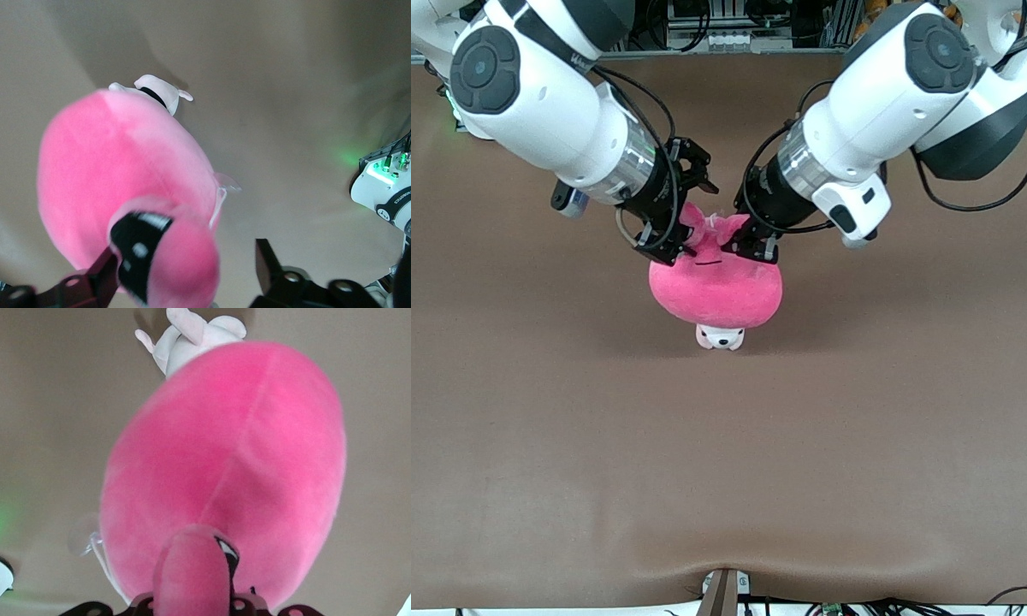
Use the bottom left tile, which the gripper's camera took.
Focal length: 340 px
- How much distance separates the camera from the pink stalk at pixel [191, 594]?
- approx. 4.1 in
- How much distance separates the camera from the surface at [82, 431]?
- approx. 21.7 in
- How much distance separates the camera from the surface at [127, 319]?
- approx. 17.2 in
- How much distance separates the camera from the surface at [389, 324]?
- approx. 16.5 in
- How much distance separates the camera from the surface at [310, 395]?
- approx. 8.2 in
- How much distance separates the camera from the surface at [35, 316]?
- approx. 17.4 in
